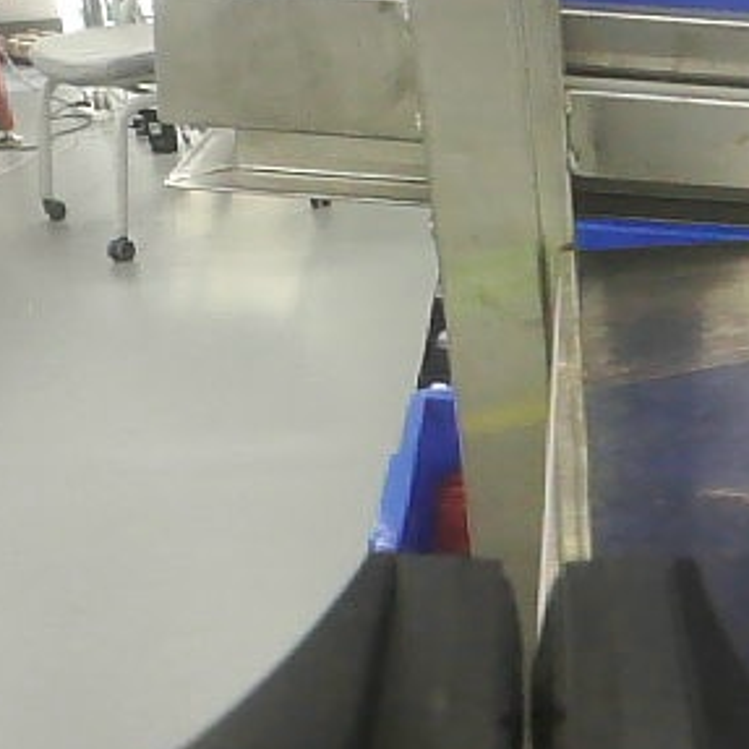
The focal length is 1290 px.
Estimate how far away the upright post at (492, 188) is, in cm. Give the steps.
Actual span ≈ 6.1 cm
Endpoints: (431, 193), (567, 183)
Span in the image = √((567 - 431)² + (193 - 183)²) = 136 px
Distance = focal length × actual span / span in the image = 1290 × 6.1 / 136 = 57.9 cm
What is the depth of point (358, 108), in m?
0.604
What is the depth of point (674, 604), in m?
0.100
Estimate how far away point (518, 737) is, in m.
0.090
